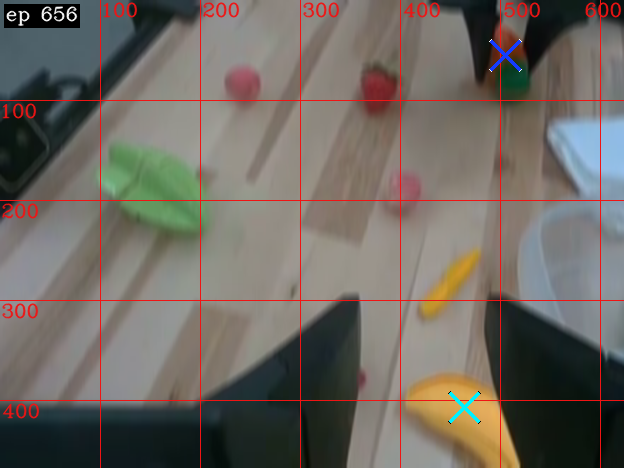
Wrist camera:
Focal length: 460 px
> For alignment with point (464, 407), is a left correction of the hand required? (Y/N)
N
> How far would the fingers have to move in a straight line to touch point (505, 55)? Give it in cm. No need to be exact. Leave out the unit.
39
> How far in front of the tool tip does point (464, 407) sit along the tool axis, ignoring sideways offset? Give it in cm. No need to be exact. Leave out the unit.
11
